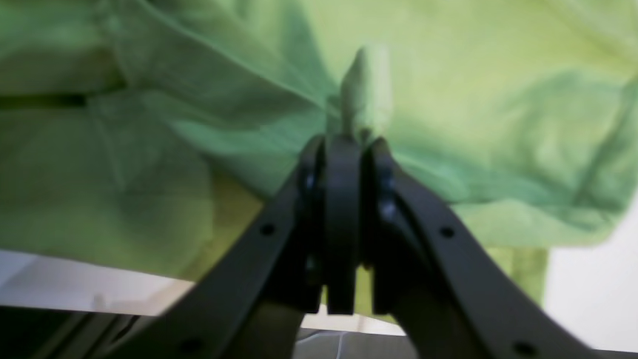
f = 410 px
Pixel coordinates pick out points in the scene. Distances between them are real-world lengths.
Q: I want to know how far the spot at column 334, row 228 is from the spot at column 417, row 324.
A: 2.7 cm
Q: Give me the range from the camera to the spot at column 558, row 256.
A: 20.9 cm
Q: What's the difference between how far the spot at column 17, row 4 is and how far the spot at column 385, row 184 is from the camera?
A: 6.0 cm
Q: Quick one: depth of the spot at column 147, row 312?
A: 18.5 cm
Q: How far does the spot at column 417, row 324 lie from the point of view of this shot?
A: 8.2 cm
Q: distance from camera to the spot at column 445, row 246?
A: 7.5 cm
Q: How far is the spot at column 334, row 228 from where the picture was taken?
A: 8.9 cm
